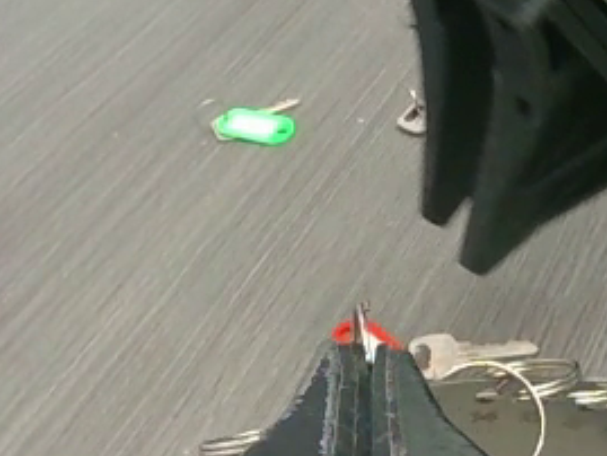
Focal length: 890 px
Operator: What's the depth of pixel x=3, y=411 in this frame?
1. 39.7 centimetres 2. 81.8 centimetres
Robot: 1. 39.7 centimetres
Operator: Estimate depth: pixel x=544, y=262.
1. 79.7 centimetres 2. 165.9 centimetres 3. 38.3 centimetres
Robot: 3. 38.3 centimetres
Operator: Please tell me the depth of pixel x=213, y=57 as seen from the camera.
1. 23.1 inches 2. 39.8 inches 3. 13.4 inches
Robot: 1. 23.1 inches
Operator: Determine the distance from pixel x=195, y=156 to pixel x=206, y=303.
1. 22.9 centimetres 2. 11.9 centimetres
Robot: 2. 11.9 centimetres
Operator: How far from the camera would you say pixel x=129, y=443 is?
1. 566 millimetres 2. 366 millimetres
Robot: 2. 366 millimetres
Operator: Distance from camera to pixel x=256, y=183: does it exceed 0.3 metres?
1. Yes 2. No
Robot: 1. Yes
